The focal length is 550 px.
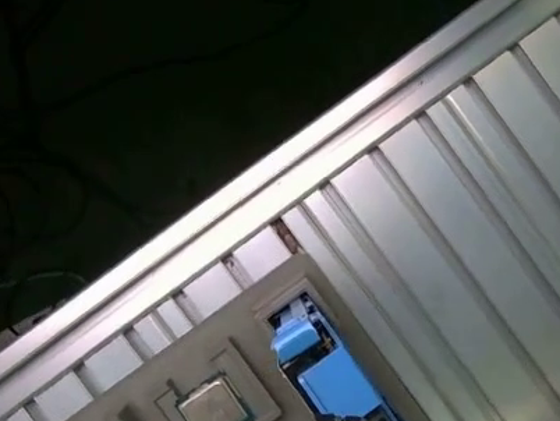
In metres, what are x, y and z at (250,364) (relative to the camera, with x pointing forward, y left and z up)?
(0.345, 0.019, -0.097)

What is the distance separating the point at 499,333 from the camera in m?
0.357

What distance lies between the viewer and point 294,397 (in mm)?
345

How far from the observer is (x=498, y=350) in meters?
0.356

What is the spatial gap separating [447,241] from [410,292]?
4.2cm

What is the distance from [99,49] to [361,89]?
3.243 feet

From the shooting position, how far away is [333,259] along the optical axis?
361 mm

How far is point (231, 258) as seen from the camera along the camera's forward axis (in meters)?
0.363

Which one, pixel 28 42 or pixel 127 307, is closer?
pixel 127 307

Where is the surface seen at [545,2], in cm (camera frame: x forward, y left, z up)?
(36.6, -18.0, 14.1)

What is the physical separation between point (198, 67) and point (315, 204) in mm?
920

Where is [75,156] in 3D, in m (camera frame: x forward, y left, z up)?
(1.205, 0.436, 0.114)

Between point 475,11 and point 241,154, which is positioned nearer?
point 475,11

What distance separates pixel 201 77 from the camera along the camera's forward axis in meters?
1.207

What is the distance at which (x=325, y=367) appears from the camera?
0.201 meters

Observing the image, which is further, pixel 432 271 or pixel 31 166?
pixel 31 166

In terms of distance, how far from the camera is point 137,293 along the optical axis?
0.362m

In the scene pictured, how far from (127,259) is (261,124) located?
0.873 metres

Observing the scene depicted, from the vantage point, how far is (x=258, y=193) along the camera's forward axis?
0.364 meters

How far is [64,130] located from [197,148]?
28.5 centimetres

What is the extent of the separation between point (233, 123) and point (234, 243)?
870 millimetres
